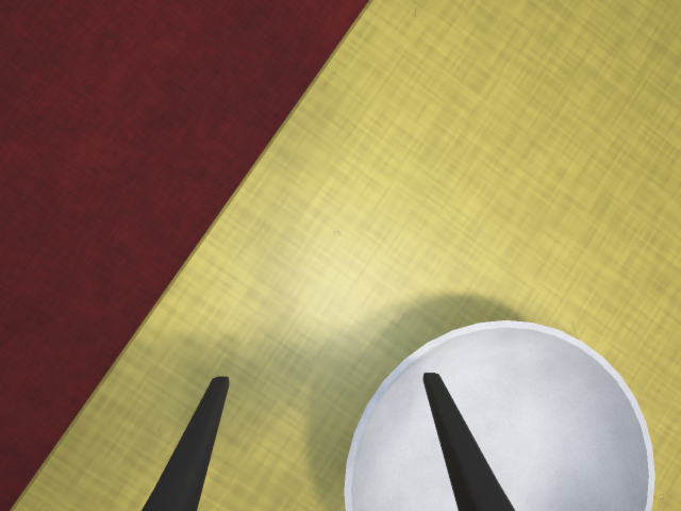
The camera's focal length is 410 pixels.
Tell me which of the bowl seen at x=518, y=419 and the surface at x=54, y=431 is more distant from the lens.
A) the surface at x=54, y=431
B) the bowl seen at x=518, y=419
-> A)
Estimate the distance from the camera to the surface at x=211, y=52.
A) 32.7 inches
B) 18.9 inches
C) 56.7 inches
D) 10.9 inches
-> A)
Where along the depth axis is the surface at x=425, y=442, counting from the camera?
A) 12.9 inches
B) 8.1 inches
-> B)
